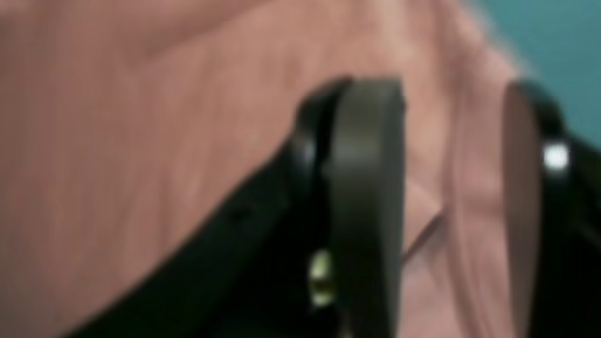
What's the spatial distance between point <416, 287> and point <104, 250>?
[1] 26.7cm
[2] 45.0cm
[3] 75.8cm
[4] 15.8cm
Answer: [4]
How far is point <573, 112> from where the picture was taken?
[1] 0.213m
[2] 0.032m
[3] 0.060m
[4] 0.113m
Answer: [1]
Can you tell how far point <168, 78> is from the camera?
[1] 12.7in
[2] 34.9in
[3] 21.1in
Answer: [1]
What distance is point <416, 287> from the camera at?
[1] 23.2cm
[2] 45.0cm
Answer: [1]
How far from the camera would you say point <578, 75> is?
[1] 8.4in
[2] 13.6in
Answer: [1]
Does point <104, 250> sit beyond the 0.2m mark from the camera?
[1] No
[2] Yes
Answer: [2]
